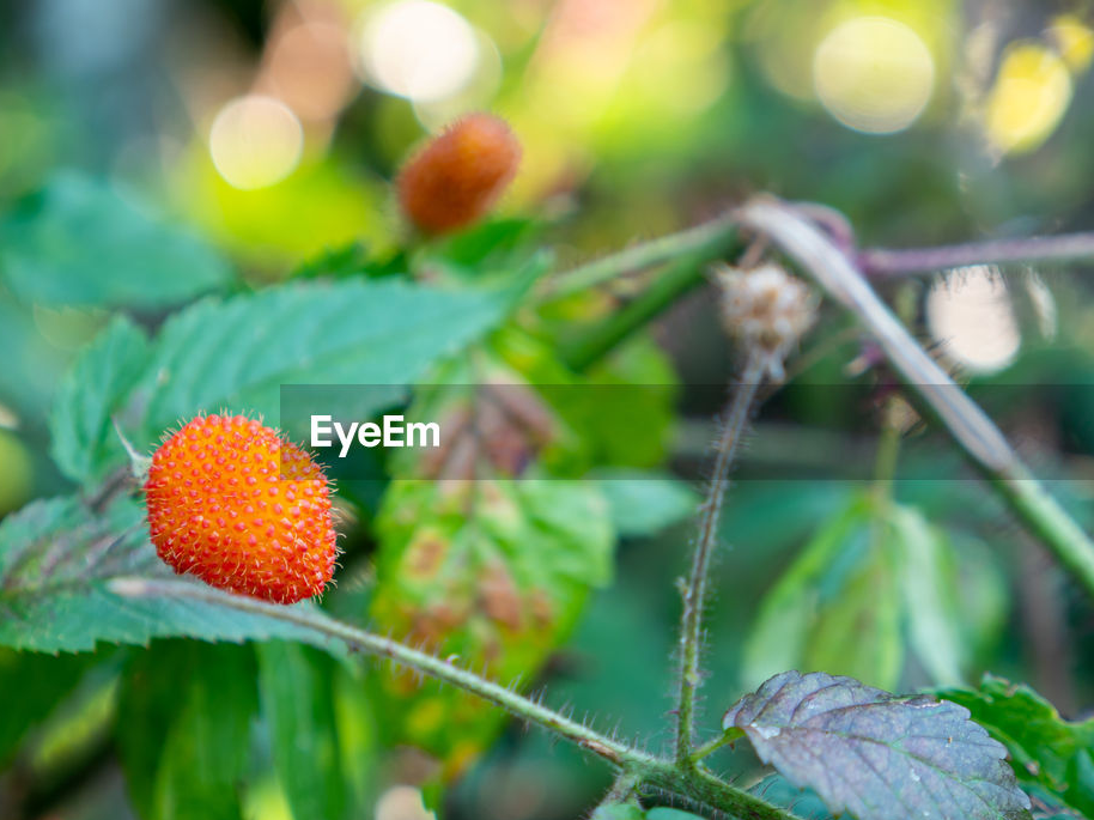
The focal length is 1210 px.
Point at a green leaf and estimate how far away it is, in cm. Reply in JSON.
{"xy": [263, 358], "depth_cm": 14.1}
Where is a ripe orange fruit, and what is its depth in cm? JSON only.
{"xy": [242, 509], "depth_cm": 11.2}
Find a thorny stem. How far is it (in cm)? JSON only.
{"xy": [710, 545], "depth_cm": 11.7}
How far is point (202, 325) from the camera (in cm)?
14.3
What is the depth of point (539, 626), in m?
0.15
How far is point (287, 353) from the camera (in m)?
0.14
